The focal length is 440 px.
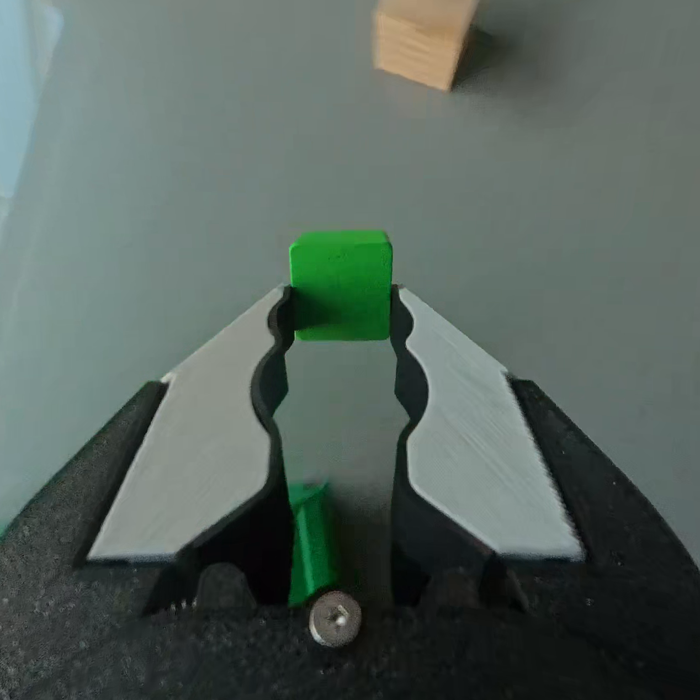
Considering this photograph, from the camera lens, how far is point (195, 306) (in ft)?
0.994

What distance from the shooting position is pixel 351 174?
29.8 centimetres

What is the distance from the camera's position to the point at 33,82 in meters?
0.313

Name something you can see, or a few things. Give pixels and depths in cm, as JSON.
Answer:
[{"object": "table", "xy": [564, 238], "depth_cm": 28.8}]

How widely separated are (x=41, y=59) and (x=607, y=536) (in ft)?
1.413

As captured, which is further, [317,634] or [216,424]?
[216,424]

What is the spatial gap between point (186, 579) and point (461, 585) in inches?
1.49

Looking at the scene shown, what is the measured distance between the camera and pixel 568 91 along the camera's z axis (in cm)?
28.9

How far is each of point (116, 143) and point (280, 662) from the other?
353mm

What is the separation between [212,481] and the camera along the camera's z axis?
0.074m

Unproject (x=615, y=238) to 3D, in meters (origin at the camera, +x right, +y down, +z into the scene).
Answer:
(0.171, -0.073, 0.285)

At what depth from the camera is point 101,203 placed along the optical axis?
1.013 feet

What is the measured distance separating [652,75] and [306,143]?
0.231m

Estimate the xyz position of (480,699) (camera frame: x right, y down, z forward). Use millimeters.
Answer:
(13, 36, 47)

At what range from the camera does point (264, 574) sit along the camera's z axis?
0.266 meters

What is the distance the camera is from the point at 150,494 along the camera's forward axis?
2.82 inches
